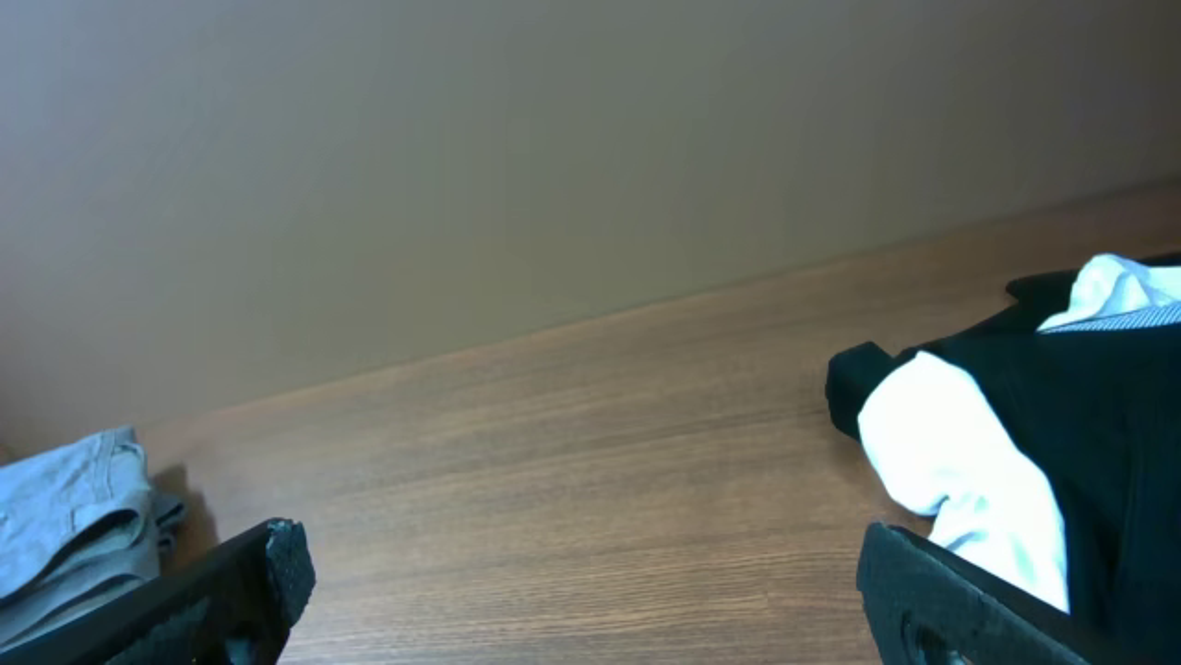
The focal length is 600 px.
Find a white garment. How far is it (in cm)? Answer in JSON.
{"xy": [956, 473], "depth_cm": 27.4}
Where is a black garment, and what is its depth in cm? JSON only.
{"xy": [1080, 388], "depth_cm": 31.0}
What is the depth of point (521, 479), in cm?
43.4
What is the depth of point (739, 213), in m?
0.574
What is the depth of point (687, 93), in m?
0.523
